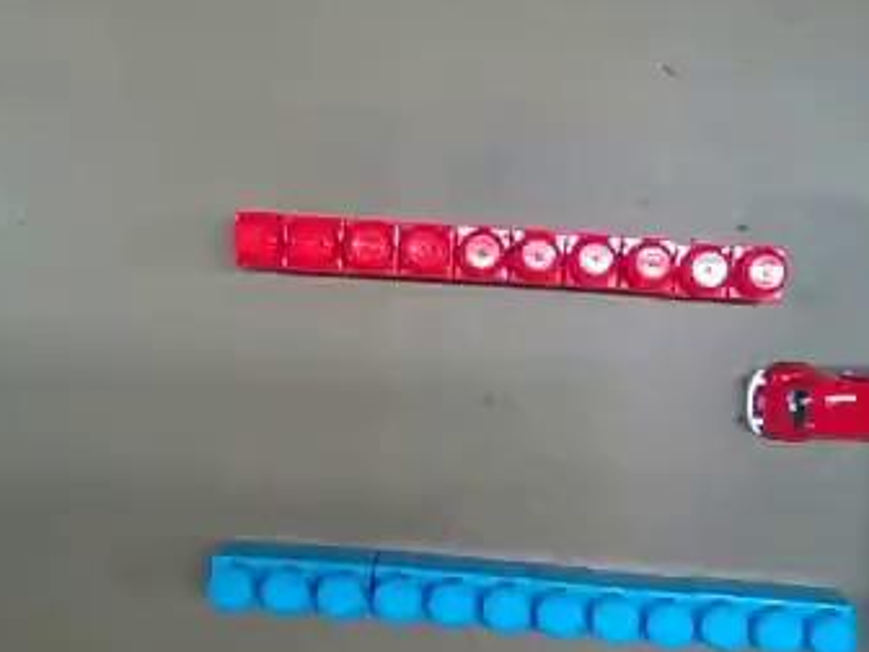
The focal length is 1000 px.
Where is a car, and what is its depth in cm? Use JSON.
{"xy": [841, 407], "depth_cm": 58.9}
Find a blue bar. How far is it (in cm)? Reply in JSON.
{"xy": [534, 601], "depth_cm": 55.8}
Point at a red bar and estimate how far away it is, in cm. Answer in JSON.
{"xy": [513, 254], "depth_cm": 54.7}
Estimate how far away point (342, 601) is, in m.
0.554
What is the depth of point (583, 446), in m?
0.611
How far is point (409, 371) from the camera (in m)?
0.607
